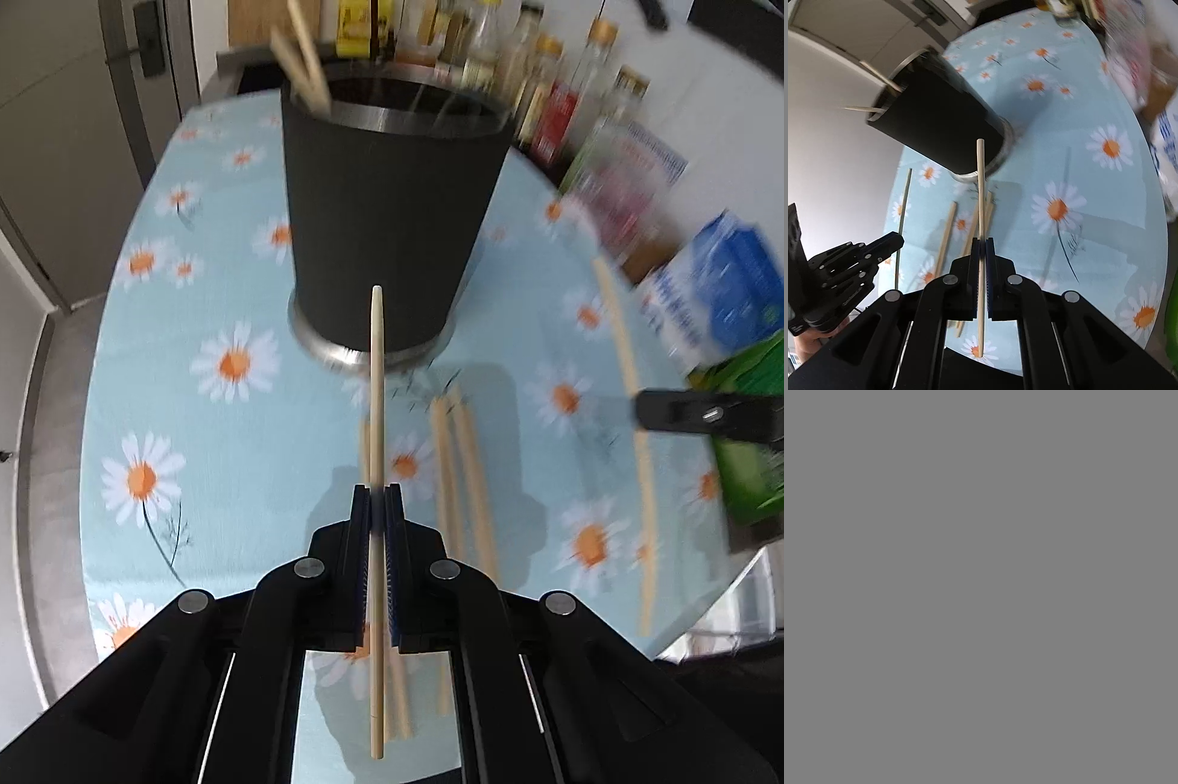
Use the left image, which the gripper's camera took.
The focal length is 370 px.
Which of the surface at column 65, row 385 or the surface at column 159, row 583 is the shorter distance from the camera? The surface at column 159, row 583
What's the distance to the surface at column 324, row 536 from the camera position? 9.4 centimetres
What's the depth to the surface at column 414, row 151? 11.4 centimetres
is the camera less than 73 centimetres away from the surface at column 517, row 290
Answer yes or no. Yes
Is the surface at column 118, row 181 farther from the camera than the surface at column 323, row 264, or is it the other way around? The surface at column 118, row 181
